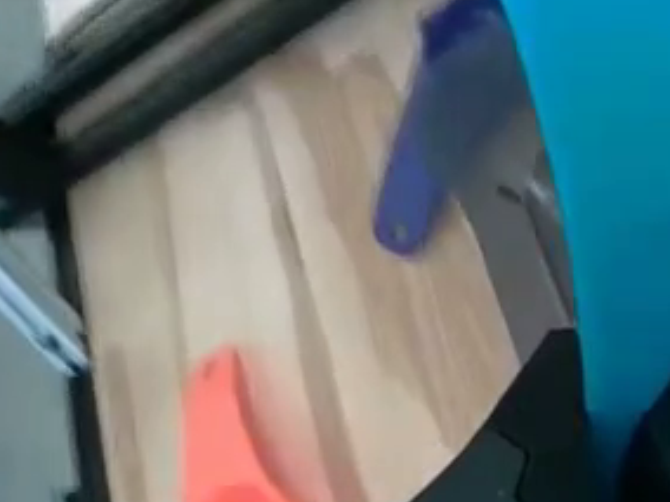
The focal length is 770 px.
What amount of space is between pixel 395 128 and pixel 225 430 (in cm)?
15.9

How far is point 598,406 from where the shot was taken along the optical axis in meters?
0.079

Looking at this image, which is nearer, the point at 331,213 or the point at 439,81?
the point at 439,81

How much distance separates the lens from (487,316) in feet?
1.056

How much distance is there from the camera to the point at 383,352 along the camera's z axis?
349mm

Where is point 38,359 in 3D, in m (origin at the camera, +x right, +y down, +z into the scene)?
(-0.163, 0.061, 0.484)

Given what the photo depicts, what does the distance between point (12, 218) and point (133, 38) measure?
12.6cm

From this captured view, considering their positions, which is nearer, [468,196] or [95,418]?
[468,196]

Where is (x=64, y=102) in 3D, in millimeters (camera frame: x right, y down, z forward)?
(-158, -90, 505)

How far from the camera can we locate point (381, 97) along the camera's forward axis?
0.384 m

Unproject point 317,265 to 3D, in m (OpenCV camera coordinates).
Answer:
(-0.007, 0.007, 0.382)

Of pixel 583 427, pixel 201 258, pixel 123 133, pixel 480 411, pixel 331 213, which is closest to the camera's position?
pixel 583 427

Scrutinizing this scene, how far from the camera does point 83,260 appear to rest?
1.590 feet

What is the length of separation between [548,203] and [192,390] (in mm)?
197

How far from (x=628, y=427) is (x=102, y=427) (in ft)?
1.324

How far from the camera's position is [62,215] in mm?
503

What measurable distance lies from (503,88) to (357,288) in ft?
0.377

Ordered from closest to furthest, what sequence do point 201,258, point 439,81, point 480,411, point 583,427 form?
point 583,427
point 480,411
point 439,81
point 201,258

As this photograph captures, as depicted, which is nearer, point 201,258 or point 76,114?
point 201,258

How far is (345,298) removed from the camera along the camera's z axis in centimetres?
36.8

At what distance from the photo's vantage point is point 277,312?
1.280 feet

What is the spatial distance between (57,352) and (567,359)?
415mm

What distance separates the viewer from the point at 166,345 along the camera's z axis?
1.407 ft
